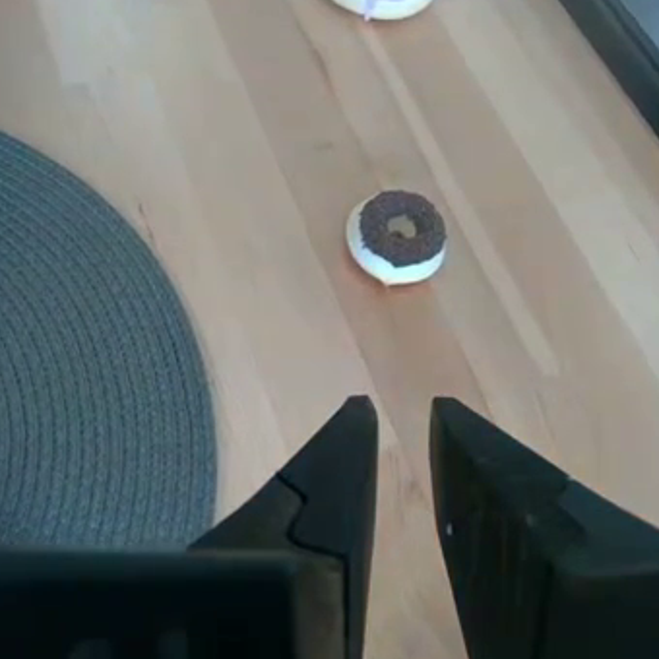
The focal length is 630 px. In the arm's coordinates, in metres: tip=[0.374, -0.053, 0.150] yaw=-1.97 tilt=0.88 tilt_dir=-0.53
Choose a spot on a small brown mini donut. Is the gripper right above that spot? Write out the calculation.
Small brown mini donut: at (398, 233)
Spot straight below the gripper: (302, 580)
Error right in the image ≈ 0.039 m
Error up in the image ≈ 0.157 m
Image right, in the arm's axes = (cos(yaw), sin(yaw)) = (cos(-1.97), sin(-1.97)) = (-0.389, -0.921)
Image up, in the arm's axes = (-sin(yaw), cos(yaw)) = (0.921, -0.389)
Move = error right * image right + error up * image up = 0.039 * (-0.389, -0.921) + 0.157 * (0.921, -0.389) = (0.129, -0.097) m
Target = tip + move = (0.374, -0.053) + (0.129, -0.097) = (0.503, -0.150) m
Distance to move = sqrt(0.129^2 + (-0.097)^2) = 0.161 m
Lined up (within 0.02 m)? 0.161 >= 0.02, so no
